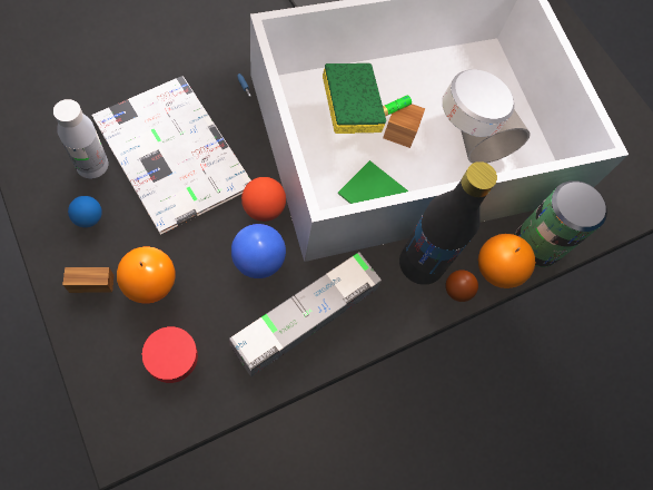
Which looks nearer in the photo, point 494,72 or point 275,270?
point 275,270

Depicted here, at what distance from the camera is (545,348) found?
143.2 centimetres

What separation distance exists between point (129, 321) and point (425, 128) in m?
0.48

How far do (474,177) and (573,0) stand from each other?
1546 millimetres

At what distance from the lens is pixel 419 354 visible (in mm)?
1393

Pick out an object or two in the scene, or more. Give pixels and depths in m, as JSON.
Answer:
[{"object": "cube", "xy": [404, 125], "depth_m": 0.841}, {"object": "book", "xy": [171, 154], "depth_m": 0.825}, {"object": "ball", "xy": [264, 198], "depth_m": 0.764}, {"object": "box", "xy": [304, 314], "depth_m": 0.728}]

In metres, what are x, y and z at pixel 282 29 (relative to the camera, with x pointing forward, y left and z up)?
(0.816, 0.059, 0.283)

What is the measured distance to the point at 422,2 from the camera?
847 mm

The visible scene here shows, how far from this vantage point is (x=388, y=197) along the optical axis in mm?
708

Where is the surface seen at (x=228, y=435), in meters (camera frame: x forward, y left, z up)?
(1.281, 0.202, -0.394)

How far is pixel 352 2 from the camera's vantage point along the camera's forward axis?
0.82 meters

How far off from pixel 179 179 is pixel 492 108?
0.41 metres

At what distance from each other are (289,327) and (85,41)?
52.6cm

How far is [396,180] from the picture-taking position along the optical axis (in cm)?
85.4

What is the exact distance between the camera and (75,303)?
74.2cm

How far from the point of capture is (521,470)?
1.32 metres

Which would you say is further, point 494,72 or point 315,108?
point 494,72
